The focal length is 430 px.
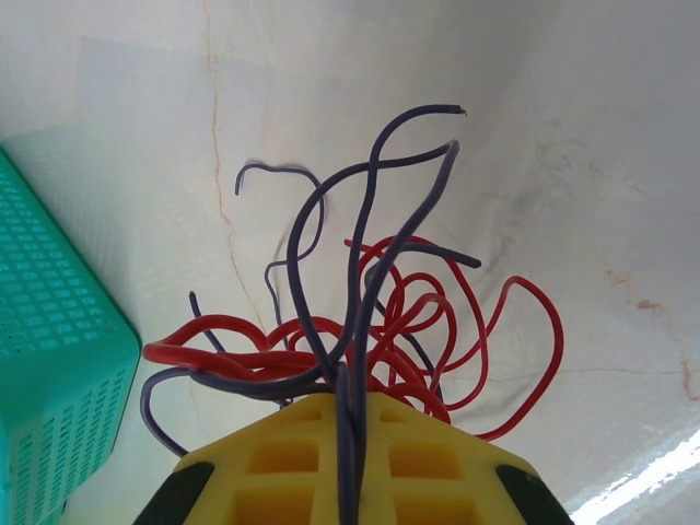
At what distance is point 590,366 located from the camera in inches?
5.56

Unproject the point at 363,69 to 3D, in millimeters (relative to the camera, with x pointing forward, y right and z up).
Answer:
(165, 6, 75)

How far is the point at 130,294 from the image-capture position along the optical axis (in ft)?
1.051

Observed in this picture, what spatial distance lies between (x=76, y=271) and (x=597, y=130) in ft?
1.166

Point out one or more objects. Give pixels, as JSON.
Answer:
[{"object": "red wire", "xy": [559, 328]}, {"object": "dark wire", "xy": [366, 208]}]

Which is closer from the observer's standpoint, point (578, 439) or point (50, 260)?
point (578, 439)

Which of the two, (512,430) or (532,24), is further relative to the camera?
(512,430)

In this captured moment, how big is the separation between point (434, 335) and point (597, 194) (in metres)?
0.079

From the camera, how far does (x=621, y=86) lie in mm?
119

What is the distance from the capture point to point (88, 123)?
30.0 centimetres

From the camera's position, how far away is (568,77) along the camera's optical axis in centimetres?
12.6

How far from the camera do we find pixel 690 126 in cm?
11.3

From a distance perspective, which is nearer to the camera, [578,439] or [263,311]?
[578,439]

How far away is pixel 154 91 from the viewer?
9.70 inches

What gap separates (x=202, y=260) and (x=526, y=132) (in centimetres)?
19.1

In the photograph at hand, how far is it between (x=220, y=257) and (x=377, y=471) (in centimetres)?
20.2

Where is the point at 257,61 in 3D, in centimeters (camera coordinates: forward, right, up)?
(19.6, -4.1, 9.2)

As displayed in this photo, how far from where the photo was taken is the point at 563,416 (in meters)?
0.150
